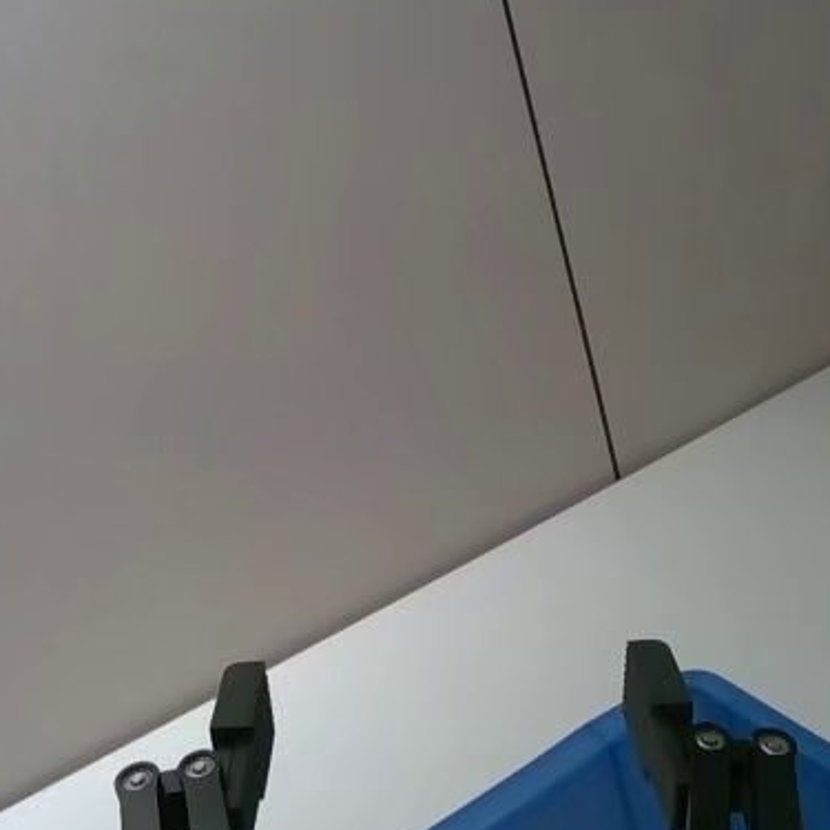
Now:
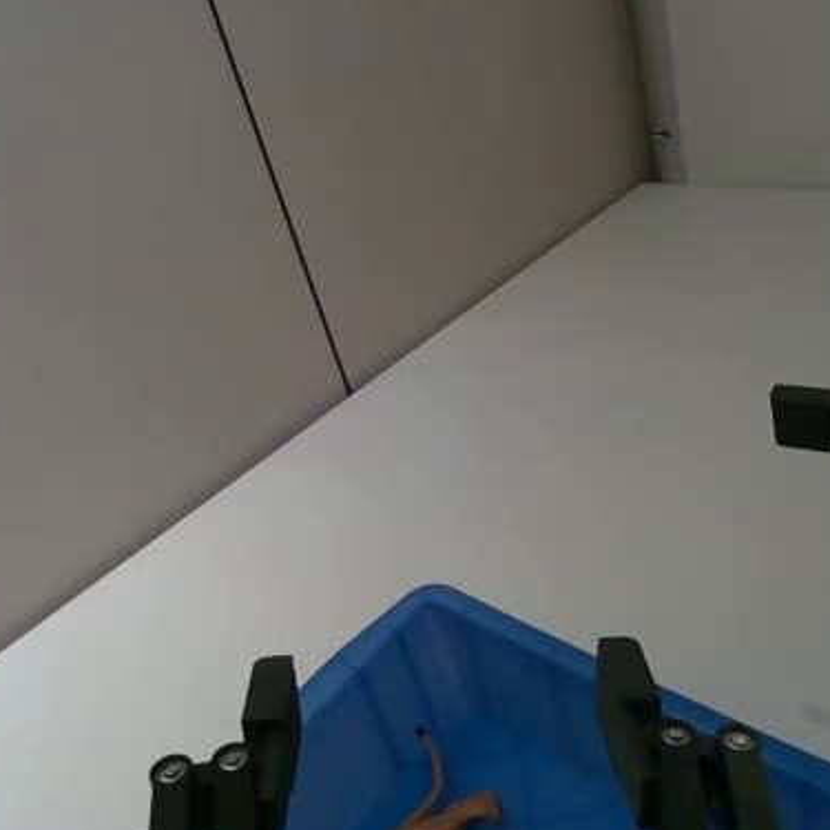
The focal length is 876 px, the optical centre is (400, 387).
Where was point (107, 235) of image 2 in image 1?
[406, 294]
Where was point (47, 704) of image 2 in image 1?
[295, 728]
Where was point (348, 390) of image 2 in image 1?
[617, 475]
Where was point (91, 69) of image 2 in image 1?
[411, 142]
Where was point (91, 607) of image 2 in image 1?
[346, 645]
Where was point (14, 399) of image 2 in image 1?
[305, 435]
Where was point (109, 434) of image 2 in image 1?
[383, 482]
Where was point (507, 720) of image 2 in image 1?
out of view
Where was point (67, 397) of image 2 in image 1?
[351, 440]
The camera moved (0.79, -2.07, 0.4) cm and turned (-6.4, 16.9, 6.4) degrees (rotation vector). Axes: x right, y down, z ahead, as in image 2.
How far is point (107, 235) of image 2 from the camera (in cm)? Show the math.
Same point in image 1: (406, 294)
Lens distortion: small
Corrected for the turn = (406, 294) rotated by (6.4, -16.9, -6.4) degrees = (121, 201)
Disparity in y = 201 − 235 = -34 px
Pixels from centre = 201 − 387 = -186 px
Depth = (focal length × move down − pixels from centre × move ahead) ÷ disparity = (876 × (-2.07) − (-186) × 0.4) ÷ (-34) = (-1813.32 − (-74.4)) ÷ (-34) = -1738.92 ÷ (-34) = 51.1 cm
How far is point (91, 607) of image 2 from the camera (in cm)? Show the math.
Same point in image 1: (346, 645)
Lens distortion: small
Corrected for the turn = (346, 645) rotated by (6.4, -16.9, -6.4) degrees = (105, 572)
Disparity in y = 572 − 607 = -35 px
Pixels from centre = 572 − 387 = 185 px
Depth = (focal length × move down − pixels from centre × move ahead) ÷ disparity = (876 × (-2.07) − 185 × 0.4) ÷ (-35) = (-1813.32 − 74) ÷ (-35) = -1887.32 ÷ (-35) = 53.9 cm
